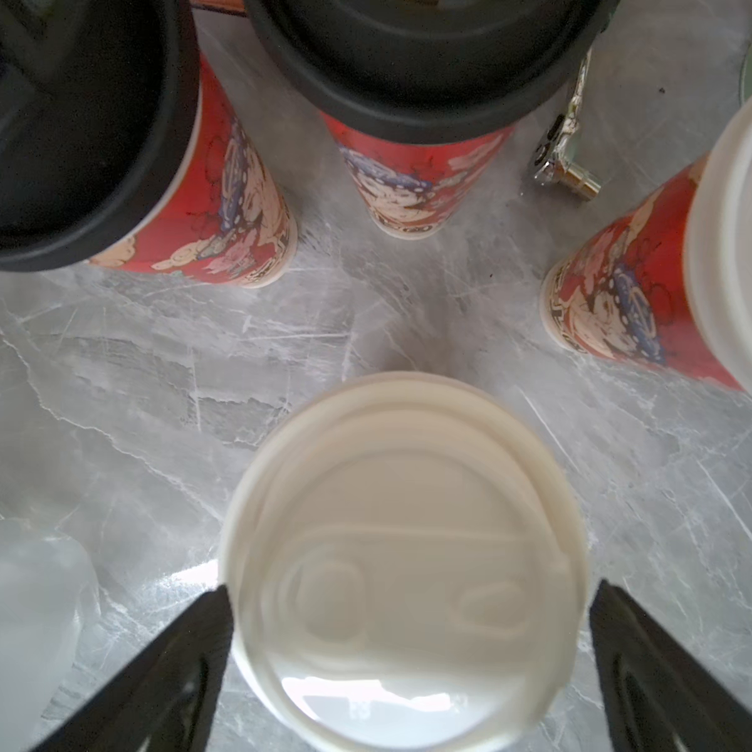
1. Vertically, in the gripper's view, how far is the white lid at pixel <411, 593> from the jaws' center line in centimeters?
1 up
